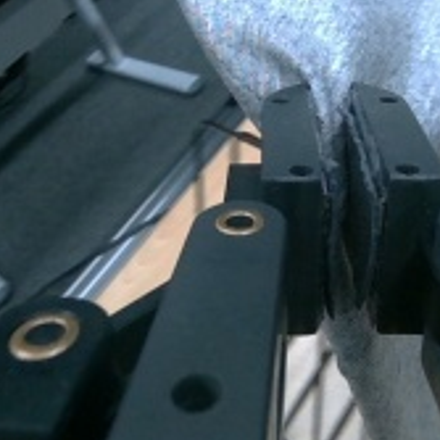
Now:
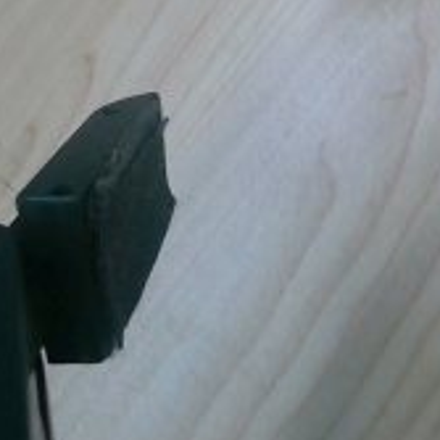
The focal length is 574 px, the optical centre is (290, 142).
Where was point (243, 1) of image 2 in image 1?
out of view
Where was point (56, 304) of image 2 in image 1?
on the gripper
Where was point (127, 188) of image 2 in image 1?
on the gripper
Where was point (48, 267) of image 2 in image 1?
on the gripper
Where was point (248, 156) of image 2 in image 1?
out of view
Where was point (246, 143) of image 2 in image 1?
out of view
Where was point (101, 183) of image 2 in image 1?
on the gripper
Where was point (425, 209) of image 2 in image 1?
out of view
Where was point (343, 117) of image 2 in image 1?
out of view
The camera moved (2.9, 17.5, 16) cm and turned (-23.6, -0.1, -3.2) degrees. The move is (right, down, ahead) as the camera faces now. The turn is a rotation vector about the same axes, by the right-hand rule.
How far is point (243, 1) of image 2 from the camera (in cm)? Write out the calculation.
Match in image 1: out of view, so can't triangulate
Depth: about 20.5 cm
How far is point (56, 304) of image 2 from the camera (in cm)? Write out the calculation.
Match in image 1: it moves with the camera, so can't triangulate
Depth: about 7.8 cm
